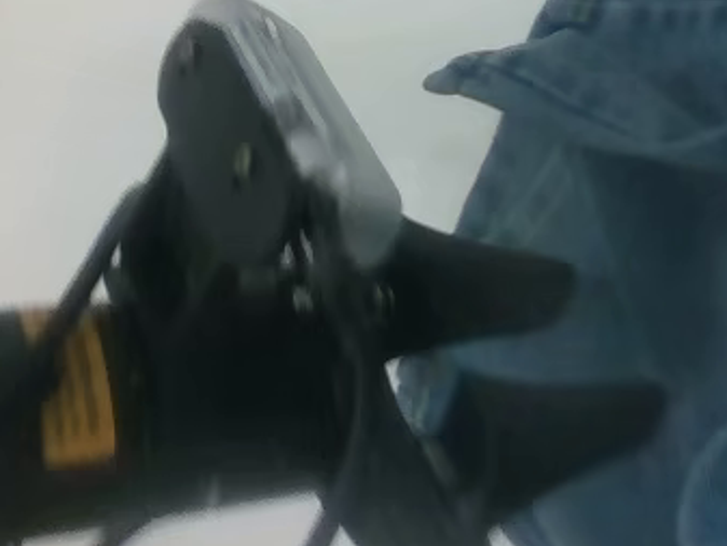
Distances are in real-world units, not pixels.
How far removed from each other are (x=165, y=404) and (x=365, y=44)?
1.039ft

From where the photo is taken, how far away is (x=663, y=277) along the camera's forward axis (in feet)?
1.352

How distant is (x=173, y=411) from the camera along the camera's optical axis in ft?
0.964

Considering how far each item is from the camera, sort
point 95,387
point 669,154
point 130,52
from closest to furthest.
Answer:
1. point 95,387
2. point 669,154
3. point 130,52

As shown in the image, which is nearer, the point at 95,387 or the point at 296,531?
the point at 95,387

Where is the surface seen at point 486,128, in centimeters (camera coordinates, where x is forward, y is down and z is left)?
(50.2, -5.6, -4.7)

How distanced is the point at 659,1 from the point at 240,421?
0.761 ft

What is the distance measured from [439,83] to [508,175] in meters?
0.066

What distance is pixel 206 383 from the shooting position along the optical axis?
0.295 meters

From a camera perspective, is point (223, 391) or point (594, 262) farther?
point (594, 262)

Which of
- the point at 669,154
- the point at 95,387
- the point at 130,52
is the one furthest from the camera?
the point at 130,52

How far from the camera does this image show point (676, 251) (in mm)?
410

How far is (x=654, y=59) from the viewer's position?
0.439 m

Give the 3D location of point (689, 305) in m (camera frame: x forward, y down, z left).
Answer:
(0.402, 0.010, -0.101)

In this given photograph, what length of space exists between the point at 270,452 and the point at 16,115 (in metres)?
0.617

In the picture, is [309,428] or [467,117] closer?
[309,428]

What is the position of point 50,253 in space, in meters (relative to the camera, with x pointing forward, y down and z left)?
(0.775, -0.011, 0.182)

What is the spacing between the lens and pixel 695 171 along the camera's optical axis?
409mm

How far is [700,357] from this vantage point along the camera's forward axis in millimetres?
395

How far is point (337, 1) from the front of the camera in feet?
1.986

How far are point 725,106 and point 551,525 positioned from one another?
0.477 ft

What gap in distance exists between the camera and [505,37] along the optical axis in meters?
0.507

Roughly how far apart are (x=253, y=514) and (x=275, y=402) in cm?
26.3
